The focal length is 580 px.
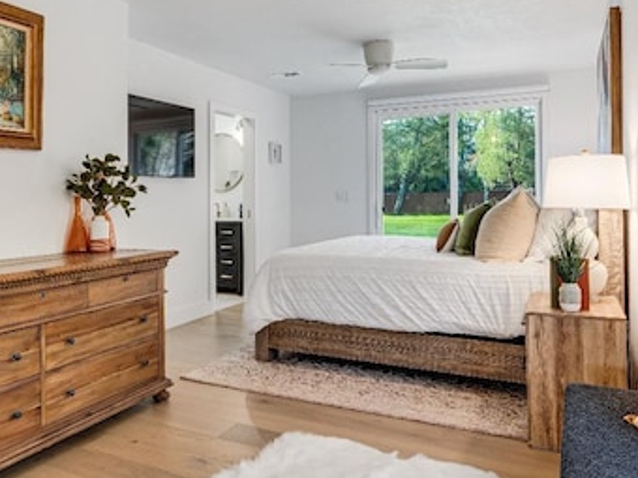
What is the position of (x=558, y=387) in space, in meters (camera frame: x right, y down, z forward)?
(1.07, 0.66, 2.79)

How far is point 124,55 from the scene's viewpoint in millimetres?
3538

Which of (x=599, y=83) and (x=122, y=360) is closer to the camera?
(x=122, y=360)

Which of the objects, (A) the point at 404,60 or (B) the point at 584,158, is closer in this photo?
(B) the point at 584,158

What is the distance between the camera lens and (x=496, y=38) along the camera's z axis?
4646mm

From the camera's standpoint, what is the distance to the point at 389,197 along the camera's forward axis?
22.4 feet

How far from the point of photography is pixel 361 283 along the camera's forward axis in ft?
12.2

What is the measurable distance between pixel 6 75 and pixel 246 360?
2344mm

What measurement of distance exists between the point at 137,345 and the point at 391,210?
428 cm

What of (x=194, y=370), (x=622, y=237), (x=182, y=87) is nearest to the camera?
(x=622, y=237)

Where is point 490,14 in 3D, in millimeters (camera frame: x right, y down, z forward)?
(1179, -1566, 4013)

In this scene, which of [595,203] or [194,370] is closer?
[595,203]

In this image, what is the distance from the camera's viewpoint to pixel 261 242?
6.44 metres

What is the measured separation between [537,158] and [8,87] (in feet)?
16.5

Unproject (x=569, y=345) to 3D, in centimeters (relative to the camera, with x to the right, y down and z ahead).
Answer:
(112, 47, 276)

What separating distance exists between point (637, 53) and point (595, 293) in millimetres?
1198

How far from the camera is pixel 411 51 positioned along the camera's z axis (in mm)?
4985

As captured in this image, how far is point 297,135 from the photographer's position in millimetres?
7083

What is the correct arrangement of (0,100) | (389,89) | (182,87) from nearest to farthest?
(0,100) → (182,87) → (389,89)

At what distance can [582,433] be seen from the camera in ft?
5.68

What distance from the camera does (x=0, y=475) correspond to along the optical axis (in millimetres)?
2371

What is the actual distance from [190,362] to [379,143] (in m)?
3.78

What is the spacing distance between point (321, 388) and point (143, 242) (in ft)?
6.42
